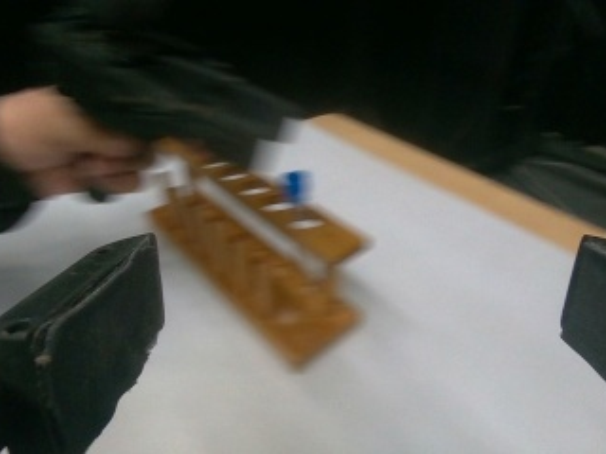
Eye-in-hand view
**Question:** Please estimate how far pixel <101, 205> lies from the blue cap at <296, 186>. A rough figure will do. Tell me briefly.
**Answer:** 0.30 m or so.

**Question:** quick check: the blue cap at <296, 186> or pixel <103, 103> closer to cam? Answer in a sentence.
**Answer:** Pixel <103, 103> sits closer.

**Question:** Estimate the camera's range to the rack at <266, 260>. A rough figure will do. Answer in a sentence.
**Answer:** It's about 0.28 m away.

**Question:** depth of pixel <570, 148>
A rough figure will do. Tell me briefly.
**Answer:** Roughly 1.95 m.

